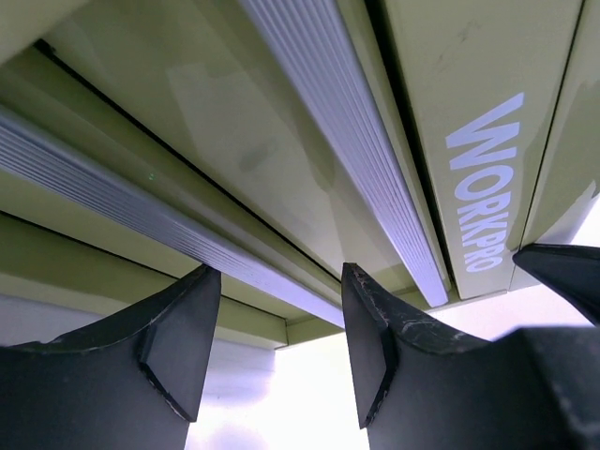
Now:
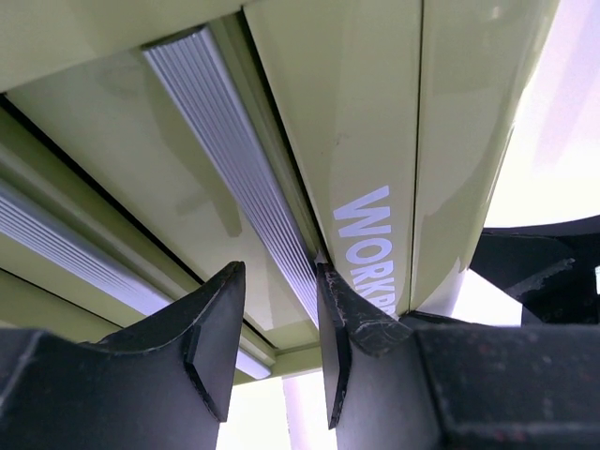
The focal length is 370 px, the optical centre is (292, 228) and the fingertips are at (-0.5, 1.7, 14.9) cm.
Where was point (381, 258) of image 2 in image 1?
[497, 190]
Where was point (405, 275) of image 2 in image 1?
[520, 208]
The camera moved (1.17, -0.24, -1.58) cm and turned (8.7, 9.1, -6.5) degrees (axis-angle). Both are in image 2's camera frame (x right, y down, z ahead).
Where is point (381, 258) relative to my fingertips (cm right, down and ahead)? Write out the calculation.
Same point in image 1: (497, 190)
Lens distortion: small
Without the rotation = (497, 190) rotated by (-8.7, -9.1, 6.5) degrees = (426, 266)
Disparity in x = 426 - 381 = 45 px
Pixels from centre = 426 - 292 = 134 px
Depth = (focal length · move right - pixels from centre · move ahead) / disparity = (370 · 1.17 - 134 · (-1.58)) / 45 = (432.9 - (-211.72)) / 45 = 644.62 / 45 = 14.3 cm
Right of the camera = (x - centre x) · depth / focal length = (381 - 292) · 14.3 / 370 = 3.4 cm
Down from the camera = (y - centre y) · depth / focal length = (258 - 228) · 14.3 / 370 = 1.2 cm
From the fingertips = (right, down, depth) - fingertips = (3.4, 1.2, 14.3) - (-0.5, 1.7, 14.9) = (3.9, -0.5, -0.6) cm
If I closed now, would that point be between the fingertips? maybe
